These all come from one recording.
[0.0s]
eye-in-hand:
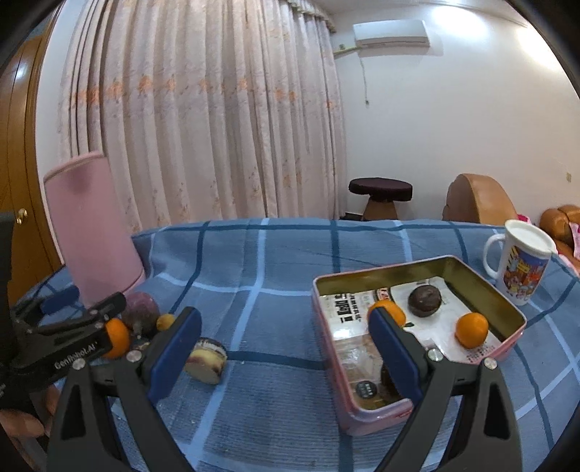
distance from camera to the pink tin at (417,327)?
About 0.197 m
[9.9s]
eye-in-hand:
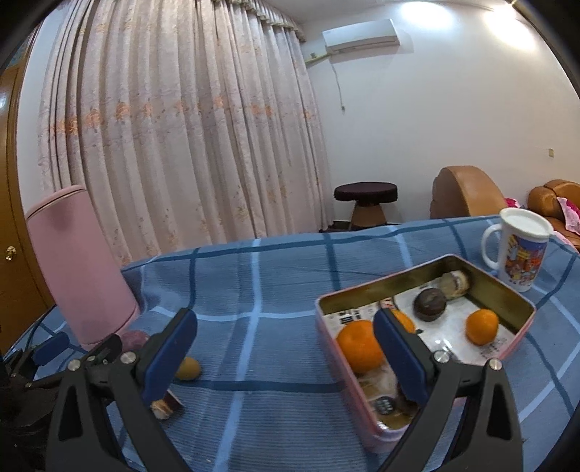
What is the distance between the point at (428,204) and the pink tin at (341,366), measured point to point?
About 2.524 m
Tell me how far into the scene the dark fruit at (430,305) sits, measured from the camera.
About 0.194 m
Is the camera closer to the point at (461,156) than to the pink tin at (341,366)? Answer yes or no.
No
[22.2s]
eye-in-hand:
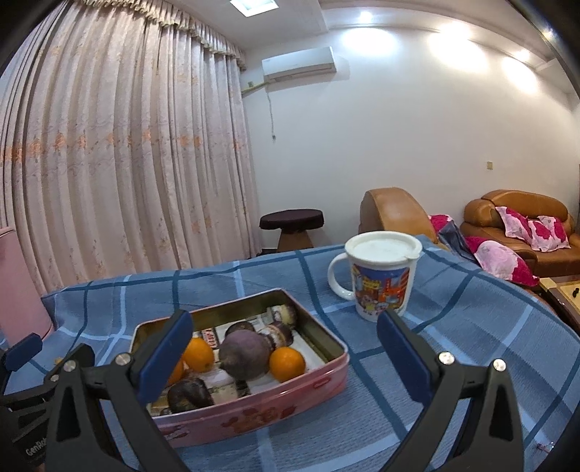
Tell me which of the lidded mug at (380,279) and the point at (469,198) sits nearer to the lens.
The lidded mug at (380,279)
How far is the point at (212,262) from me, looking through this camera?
About 1.864 m
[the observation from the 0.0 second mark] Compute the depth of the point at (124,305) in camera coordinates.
About 0.162 m
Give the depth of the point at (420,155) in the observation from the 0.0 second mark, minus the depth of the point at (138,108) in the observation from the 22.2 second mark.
0.880 m
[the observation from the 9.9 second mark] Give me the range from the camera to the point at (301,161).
About 2.032 m
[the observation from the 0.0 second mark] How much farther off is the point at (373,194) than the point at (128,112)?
About 1.164 m
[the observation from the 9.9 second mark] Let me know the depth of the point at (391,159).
About 2.074 m
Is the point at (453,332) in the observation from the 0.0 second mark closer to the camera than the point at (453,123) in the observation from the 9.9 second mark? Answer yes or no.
Yes
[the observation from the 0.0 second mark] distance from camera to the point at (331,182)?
About 2.211 m
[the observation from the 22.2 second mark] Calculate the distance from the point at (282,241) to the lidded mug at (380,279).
About 1.951 m
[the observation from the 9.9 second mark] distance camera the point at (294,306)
About 0.275 m
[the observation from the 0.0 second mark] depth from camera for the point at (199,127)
About 1.027 m
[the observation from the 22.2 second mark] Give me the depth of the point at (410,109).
About 1.759 m
